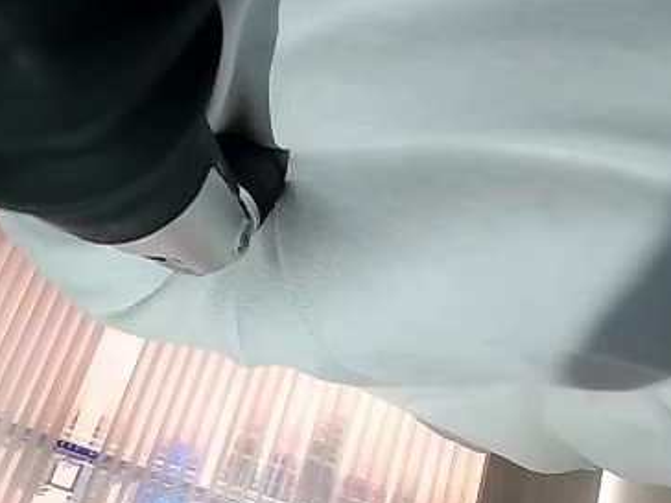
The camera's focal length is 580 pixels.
The range from the camera to pixel column 141, row 395 is one hundred forty-seven centimetres.
Looking through the camera, pixel column 8, row 21 is about eleven centimetres away.
From where the picture was taken, pixel column 336, row 498 is about one hundred fifty-one centimetres away.
The camera's distance to pixel column 421, row 496 comes out to one hundred fifty-five centimetres.
The distance of pixel column 452, row 479 from pixel column 13, row 314 is about one hundred twenty-five centimetres.
The distance between the lens and pixel column 13, row 314 is one hundred forty-six centimetres.
